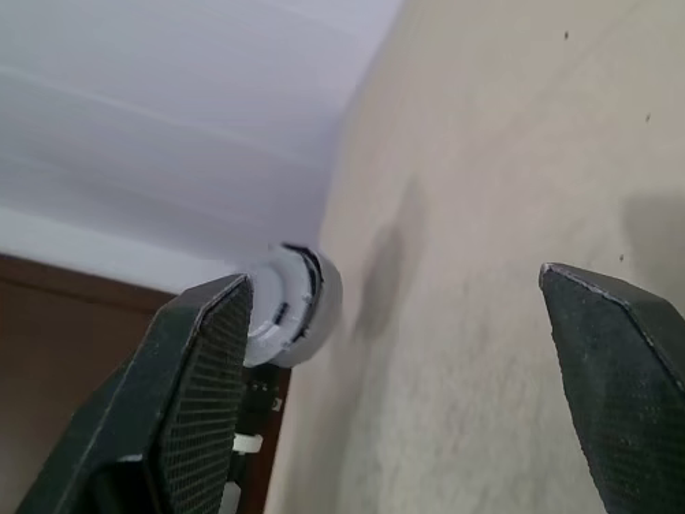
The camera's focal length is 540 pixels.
Measured from the camera, the spot at (656, 353) is seven centimetres away.
Measured from the camera, the spot at (267, 320) is thirty-four centimetres away.
Seen from the camera, the spot at (585, 211) lies at a depth of nineteen centimetres.
Straight-line distance, the spot at (656, 353) to the spot at (267, 320): twenty-nine centimetres.
Between the spot at (398, 455) and the spot at (211, 436), the one that lies farther from the camera is the spot at (398, 455).
The vector from the spot at (211, 436) to the spot at (398, 455) has a length of twenty-four centimetres.
From the viewpoint of this photo, the spot at (614, 62) is nineteen centimetres away.
